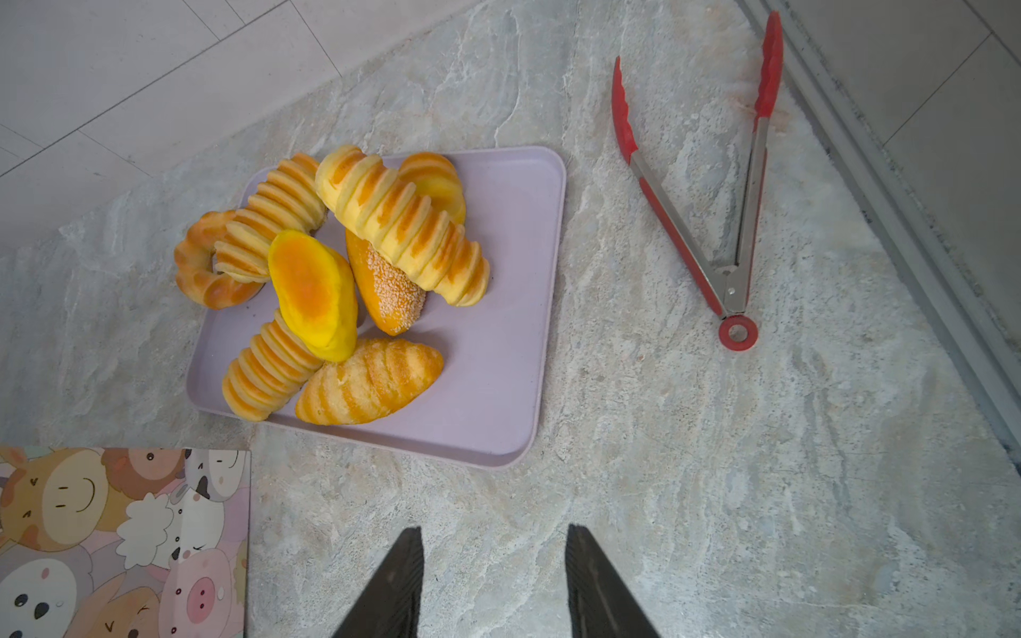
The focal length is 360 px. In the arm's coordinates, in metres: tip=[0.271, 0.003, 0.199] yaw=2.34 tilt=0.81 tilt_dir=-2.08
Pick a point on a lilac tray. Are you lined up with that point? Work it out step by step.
Lilac tray: at (498, 359)
Going straight down, the gripper lands at: (561, 493)
Gap right in the image ≈ -0.046 m
Gap up in the image ≈ 0.099 m
Image right, in the arm's axes = (cos(yaw), sin(yaw)) = (cos(2.34), sin(2.34)) = (-0.696, 0.718)
Image up, in the arm's axes = (-sin(yaw), cos(yaw)) = (-0.718, -0.696)
Move = gap right · image right + gap up · image up = -0.046 · (-0.696, 0.718) + 0.099 · (-0.718, -0.696) = (-0.039, -0.102) m
Goal = tip + move = (0.271, 0.003) + (-0.039, -0.102) = (0.232, -0.099) m
Distance to move = √((-0.039)² + (-0.102)²) = 0.109 m
Lined up (within 0.02 m)? 0.109 ≥ 0.02, so no
